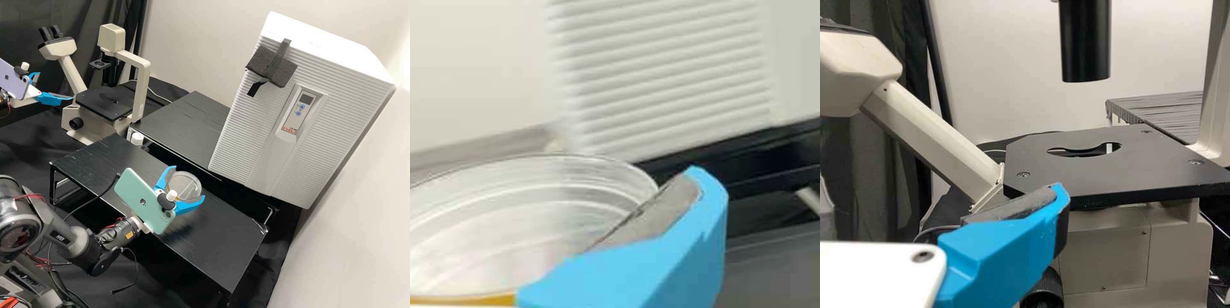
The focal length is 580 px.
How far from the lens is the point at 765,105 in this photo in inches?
14.09

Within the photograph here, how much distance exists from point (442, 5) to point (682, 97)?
2.433 feet

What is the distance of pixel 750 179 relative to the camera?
412 mm

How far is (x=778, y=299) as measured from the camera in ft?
0.778

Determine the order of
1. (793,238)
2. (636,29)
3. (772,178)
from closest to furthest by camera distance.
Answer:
(793,238), (636,29), (772,178)

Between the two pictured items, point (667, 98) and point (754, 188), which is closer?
point (667, 98)

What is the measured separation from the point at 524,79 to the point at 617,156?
692 mm

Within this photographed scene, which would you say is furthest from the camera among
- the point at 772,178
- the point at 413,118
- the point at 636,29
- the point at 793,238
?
the point at 413,118

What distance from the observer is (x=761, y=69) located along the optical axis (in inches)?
13.90

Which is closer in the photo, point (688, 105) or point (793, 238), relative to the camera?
point (793, 238)

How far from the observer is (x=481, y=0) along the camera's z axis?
983mm

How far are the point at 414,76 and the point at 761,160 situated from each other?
743 millimetres

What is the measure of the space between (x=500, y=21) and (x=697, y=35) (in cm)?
70.5

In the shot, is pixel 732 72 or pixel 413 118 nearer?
pixel 732 72

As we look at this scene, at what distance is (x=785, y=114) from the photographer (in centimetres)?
36.0

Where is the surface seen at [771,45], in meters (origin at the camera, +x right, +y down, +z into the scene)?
(0.097, -0.067, 0.350)

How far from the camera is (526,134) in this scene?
36.69 inches

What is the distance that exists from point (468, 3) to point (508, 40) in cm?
8.5

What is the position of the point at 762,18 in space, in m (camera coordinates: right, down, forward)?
(0.090, -0.083, 0.345)

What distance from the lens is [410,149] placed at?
1045 mm

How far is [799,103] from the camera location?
359mm

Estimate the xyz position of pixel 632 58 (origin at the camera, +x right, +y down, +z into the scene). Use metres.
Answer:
(0.010, -0.057, 0.343)

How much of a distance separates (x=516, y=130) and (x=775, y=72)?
0.708 metres
